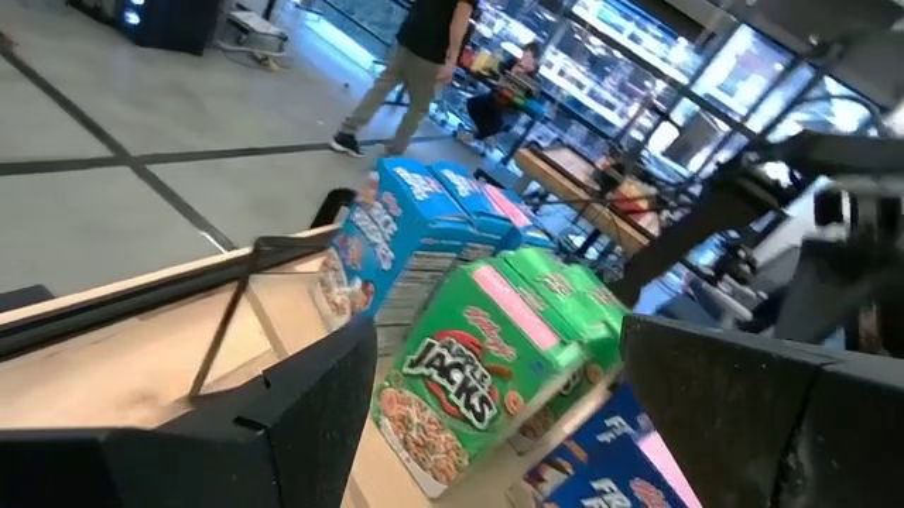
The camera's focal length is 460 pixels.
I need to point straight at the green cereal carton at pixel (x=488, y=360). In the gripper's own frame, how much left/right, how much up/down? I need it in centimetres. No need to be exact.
1 to the right / 8 down
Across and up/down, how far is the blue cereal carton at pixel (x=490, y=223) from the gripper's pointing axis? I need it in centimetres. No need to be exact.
1 to the right / 3 down
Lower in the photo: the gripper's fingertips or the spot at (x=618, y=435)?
the spot at (x=618, y=435)
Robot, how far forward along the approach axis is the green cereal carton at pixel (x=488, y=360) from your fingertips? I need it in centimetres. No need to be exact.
11
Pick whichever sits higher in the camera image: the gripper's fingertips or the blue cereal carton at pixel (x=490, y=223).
the blue cereal carton at pixel (x=490, y=223)
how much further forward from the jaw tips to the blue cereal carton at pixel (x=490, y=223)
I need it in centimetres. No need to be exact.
20
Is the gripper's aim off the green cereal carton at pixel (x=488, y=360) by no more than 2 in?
no
